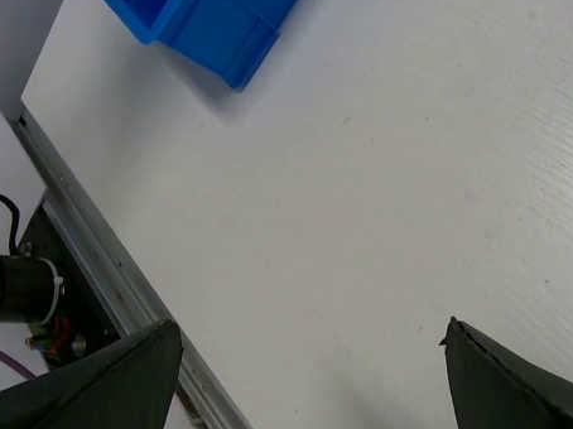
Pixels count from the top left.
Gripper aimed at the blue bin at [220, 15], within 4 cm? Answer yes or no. No
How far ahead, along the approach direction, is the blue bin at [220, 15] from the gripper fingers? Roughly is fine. In the gripper's forward direction, the gap from the tips to the blue bin at [220, 15] measures 26 cm.
